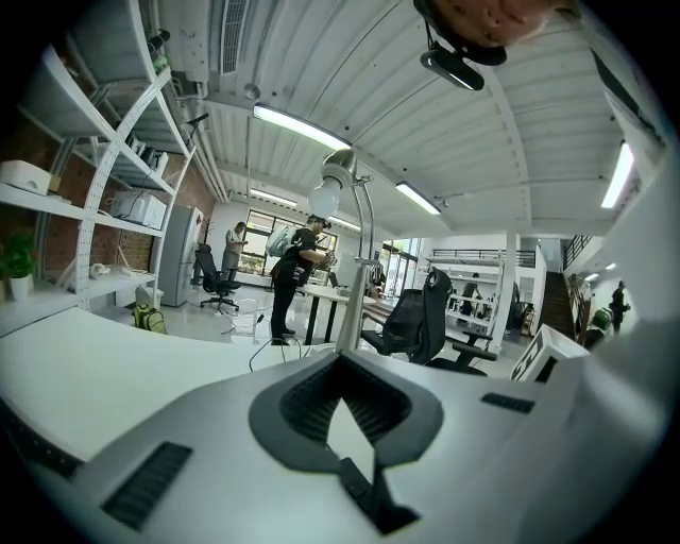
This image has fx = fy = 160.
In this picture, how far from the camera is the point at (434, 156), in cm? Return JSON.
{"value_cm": 169.6}
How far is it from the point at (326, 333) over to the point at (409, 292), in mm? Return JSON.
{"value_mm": 1339}
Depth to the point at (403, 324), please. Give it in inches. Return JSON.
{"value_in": 48.2}
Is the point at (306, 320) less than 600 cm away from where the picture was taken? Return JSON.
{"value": true}
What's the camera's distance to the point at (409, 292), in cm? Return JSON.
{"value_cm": 113.5}
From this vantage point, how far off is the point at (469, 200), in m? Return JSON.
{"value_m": 2.309}
